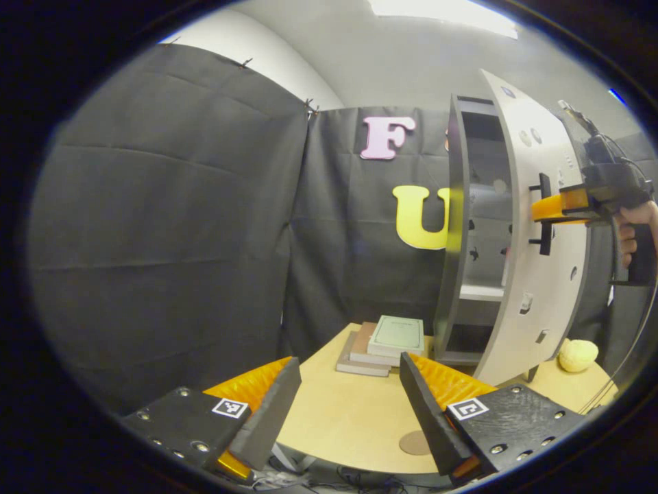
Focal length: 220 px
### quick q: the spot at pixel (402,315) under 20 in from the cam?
no

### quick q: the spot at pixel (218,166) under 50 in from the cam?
yes

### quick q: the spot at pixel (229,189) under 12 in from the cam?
no

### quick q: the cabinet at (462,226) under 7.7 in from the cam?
no

